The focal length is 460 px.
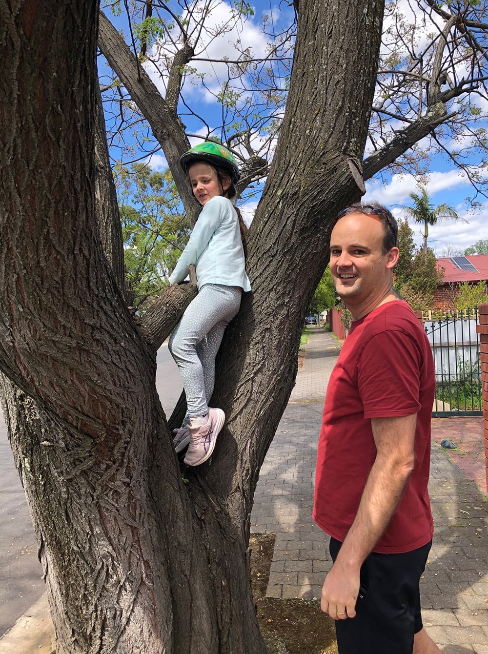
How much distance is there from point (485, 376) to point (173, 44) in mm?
4689

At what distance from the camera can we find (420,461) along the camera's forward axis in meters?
1.75

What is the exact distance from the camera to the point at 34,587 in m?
4.11

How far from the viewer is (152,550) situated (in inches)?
69.5

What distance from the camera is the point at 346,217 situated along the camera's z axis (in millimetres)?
1835

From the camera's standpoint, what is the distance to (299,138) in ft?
7.11

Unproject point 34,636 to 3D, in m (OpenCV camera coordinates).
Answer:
(-1.52, 2.24, 3.33)

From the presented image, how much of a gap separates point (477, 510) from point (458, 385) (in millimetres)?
4800

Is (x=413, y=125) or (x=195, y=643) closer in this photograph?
(x=195, y=643)

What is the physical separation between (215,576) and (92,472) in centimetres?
78

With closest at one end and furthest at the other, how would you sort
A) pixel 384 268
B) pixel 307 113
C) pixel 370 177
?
1. pixel 384 268
2. pixel 307 113
3. pixel 370 177

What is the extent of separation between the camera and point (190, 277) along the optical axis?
2285 millimetres

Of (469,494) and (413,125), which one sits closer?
(413,125)

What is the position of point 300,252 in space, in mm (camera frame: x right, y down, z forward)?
(264, -351, 2152)

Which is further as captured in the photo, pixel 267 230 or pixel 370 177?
pixel 370 177

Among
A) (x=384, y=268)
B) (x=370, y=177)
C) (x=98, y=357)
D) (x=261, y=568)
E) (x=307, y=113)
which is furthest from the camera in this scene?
(x=261, y=568)

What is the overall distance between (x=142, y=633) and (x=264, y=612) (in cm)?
174

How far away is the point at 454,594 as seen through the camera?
3348mm

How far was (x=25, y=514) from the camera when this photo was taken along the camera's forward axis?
558 centimetres

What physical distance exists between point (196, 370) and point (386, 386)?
898 millimetres

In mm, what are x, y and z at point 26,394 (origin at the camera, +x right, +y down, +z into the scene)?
(-777, 241, 1640)

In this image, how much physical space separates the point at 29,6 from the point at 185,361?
4.68 feet

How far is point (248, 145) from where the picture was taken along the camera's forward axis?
607 centimetres
